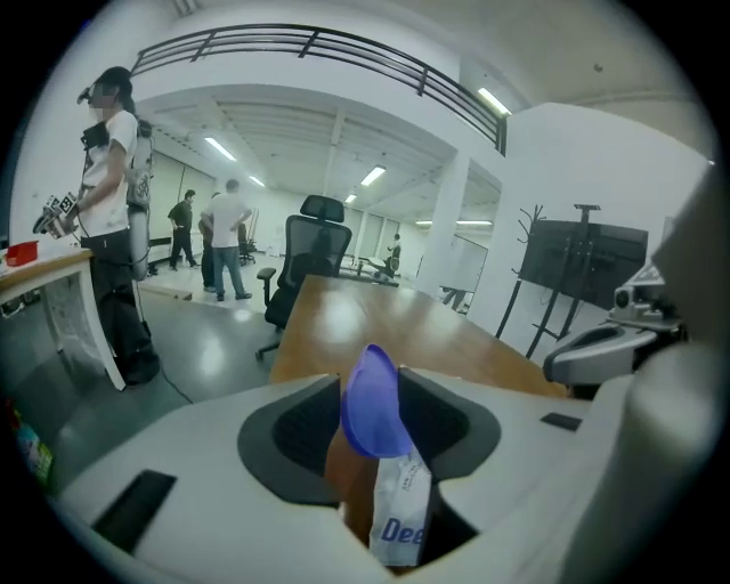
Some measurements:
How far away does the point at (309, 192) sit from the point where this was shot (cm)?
roughly 529.7 centimeters

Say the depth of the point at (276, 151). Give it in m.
roughly 2.816 meters

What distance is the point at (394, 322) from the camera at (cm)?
roughly 44.4 centimeters

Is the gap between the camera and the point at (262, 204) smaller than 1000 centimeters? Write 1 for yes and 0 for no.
1

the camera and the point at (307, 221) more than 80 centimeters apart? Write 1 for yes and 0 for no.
1

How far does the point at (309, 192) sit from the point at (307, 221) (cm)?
roughly 517.5 centimeters

